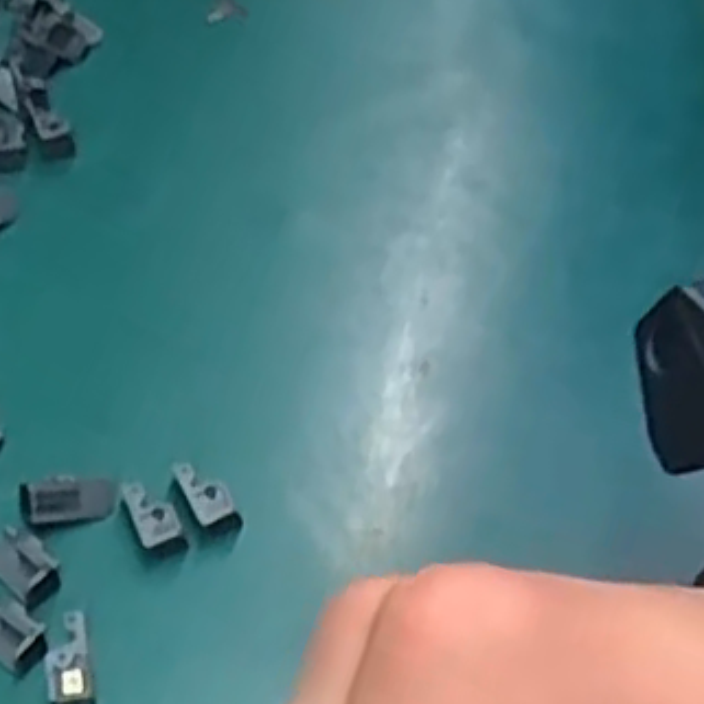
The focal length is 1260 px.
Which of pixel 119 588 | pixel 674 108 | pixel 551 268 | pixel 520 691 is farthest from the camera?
pixel 674 108

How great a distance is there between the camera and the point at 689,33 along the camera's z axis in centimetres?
44.3

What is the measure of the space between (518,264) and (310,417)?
0.271 ft

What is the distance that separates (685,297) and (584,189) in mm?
171

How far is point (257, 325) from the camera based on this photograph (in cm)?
35.6

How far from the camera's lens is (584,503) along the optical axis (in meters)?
0.327

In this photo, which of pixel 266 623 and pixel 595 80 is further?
pixel 595 80

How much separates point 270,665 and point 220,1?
0.251m

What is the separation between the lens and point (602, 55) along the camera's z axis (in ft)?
1.431

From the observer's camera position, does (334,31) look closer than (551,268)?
No

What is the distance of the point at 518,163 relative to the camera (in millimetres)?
404

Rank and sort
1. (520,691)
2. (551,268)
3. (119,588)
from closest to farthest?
(520,691) → (119,588) → (551,268)

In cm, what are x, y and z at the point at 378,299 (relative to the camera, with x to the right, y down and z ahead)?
(0.7, -1.5, 36.4)

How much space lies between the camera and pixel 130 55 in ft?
1.401

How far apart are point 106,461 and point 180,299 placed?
60 millimetres

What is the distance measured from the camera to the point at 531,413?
0.341 meters

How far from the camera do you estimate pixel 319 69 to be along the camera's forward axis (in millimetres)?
427

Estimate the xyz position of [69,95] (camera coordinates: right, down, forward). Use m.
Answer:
(-0.090, -0.081, 0.405)

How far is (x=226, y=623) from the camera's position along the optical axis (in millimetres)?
295

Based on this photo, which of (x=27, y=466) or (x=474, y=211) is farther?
(x=474, y=211)

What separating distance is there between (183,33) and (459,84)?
0.314 feet

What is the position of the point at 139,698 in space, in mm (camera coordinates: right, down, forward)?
(-48, 78, 279)
